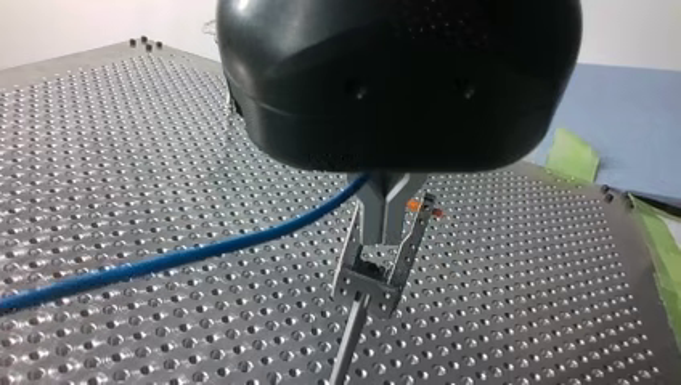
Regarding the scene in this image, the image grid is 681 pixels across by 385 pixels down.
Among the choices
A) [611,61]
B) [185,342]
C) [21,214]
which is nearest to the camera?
[185,342]

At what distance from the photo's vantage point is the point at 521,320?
0.413 m

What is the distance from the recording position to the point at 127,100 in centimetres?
61.4

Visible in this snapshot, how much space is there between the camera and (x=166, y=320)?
0.329m

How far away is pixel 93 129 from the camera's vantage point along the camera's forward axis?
531 millimetres

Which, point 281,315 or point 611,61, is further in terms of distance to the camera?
point 611,61

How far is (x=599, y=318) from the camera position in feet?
1.447

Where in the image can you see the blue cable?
(185, 255)

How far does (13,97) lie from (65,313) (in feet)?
1.181

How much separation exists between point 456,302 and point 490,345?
48mm

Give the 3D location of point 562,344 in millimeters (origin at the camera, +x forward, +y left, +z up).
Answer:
(399, -177, -111)

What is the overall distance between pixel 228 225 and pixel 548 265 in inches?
12.64

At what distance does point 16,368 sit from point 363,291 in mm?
209

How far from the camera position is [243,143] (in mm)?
583

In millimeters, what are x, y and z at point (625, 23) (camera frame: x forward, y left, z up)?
(1107, -633, 418)

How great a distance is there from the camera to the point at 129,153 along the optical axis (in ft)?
1.663

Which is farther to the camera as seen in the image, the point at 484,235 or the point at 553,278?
the point at 484,235

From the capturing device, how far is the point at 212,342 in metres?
0.322
